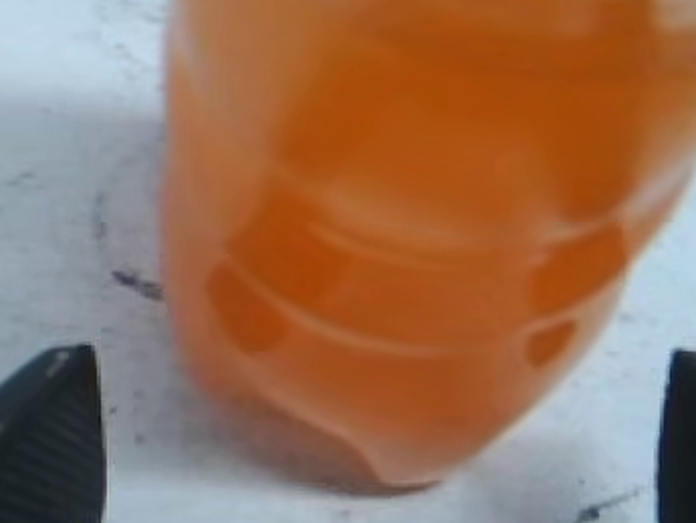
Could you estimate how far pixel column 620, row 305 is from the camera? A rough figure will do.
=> Around 160 mm.
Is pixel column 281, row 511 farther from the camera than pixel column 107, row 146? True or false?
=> False
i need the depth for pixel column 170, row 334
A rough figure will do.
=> About 149 mm.
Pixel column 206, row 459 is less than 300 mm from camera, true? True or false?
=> True
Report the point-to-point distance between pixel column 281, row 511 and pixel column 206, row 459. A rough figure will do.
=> Close to 13 mm.
